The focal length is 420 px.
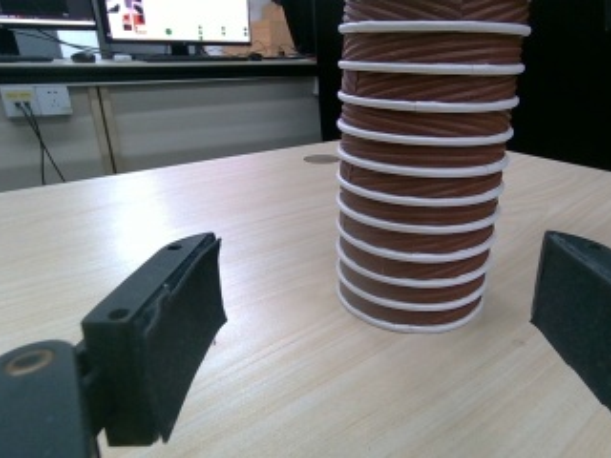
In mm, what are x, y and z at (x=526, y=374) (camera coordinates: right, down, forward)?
(101, 67, 181)

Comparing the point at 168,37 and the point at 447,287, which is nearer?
the point at 447,287

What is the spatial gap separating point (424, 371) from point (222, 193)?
0.297 metres

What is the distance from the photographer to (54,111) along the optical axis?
4.538ft

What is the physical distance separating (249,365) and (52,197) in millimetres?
332

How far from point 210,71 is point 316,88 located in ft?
1.610

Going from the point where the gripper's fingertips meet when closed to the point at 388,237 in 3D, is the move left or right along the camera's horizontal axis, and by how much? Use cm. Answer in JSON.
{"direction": "right", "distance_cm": 2.2}

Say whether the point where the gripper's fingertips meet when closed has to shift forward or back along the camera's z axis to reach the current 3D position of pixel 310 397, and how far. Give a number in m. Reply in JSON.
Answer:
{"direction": "forward", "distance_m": 0.064}

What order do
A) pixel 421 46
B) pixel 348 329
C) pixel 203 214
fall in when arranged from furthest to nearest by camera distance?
pixel 203 214 → pixel 348 329 → pixel 421 46

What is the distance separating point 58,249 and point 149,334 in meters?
0.293

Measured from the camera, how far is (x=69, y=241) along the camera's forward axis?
327 millimetres

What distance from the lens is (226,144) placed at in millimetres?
1714

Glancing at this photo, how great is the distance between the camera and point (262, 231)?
340 millimetres

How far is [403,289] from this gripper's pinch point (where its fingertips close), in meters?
0.101

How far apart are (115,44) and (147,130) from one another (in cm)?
46.5

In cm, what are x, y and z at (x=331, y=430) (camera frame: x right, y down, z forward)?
(1.0, 7.9, 16.1)

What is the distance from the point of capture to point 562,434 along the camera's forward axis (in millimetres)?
151

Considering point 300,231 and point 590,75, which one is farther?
point 590,75

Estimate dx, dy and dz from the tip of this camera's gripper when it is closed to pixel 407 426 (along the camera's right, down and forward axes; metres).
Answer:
(0.021, 0.070, 0.047)

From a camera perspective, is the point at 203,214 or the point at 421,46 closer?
the point at 421,46

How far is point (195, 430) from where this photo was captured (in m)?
0.164

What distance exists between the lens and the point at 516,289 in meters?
0.246

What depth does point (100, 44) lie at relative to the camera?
172.0 centimetres

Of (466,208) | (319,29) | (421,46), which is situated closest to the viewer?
(421,46)

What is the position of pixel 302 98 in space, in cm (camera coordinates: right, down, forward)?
(-1.0, -56.8, 180.9)

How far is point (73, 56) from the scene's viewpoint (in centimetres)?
140.2

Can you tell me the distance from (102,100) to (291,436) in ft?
5.087
